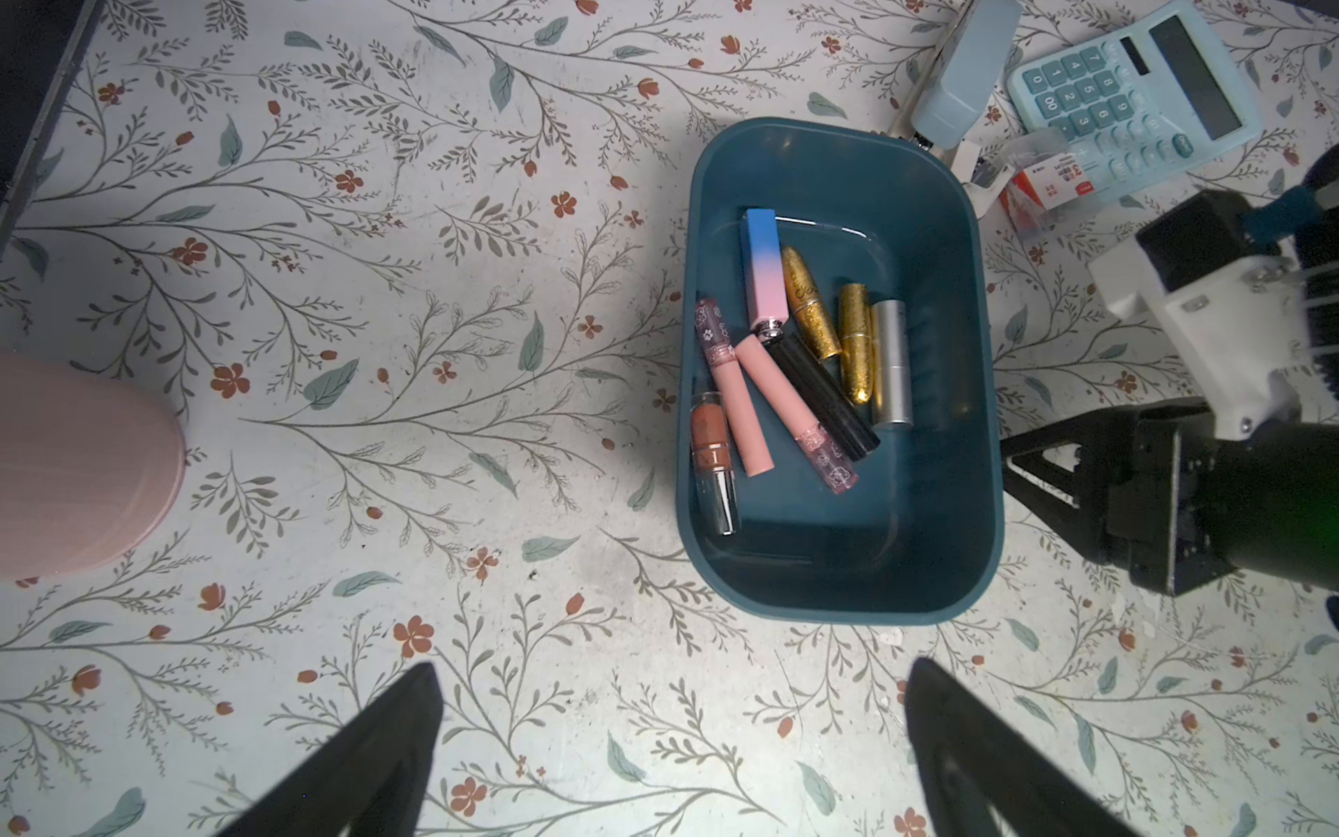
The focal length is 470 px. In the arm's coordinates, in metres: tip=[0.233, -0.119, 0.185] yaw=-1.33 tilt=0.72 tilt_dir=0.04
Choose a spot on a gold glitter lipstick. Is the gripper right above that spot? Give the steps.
Gold glitter lipstick: at (802, 291)
Where the gripper would land: (618, 590)
Offset right in the image ≈ 0.108 m
Offset up in the image ≈ 0.165 m
Image right, in the arm's axes = (cos(yaw), sin(yaw)) = (cos(-1.33), sin(-1.33)) = (0.238, -0.971)
Image up, in the arm's axes = (-sin(yaw), cos(yaw)) = (0.971, 0.238)
Move = offset right × image right + offset up × image up = 0.108 × (0.238, -0.971) + 0.165 × (0.971, 0.238) = (0.186, -0.066) m
Target = tip + move = (0.233, -0.119) + (0.186, -0.066) = (0.419, -0.185) m
Distance to move = √(0.186² + (-0.066)²) = 0.197 m
Lined up (within 0.02 m)? 0.197 ≥ 0.02, so no
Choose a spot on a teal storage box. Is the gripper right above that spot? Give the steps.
Teal storage box: at (886, 553)
Where the gripper would land: (618, 590)
Offset right in the image ≈ 0.160 m
Offset up in the image ≈ 0.017 m
Image right, in the arm's axes = (cos(yaw), sin(yaw)) = (cos(-1.33), sin(-1.33)) = (0.238, -0.971)
Image up, in the arm's axes = (-sin(yaw), cos(yaw)) = (0.971, 0.238)
Move = offset right × image right + offset up × image up = 0.160 × (0.238, -0.971) + 0.017 × (0.971, 0.238) = (0.055, -0.151) m
Target = tip + move = (0.233, -0.119) + (0.055, -0.151) = (0.288, -0.270) m
Distance to move = √(0.055² + (-0.151)²) = 0.161 m
Lined up (within 0.02 m)? 0.161 ≥ 0.02, so no
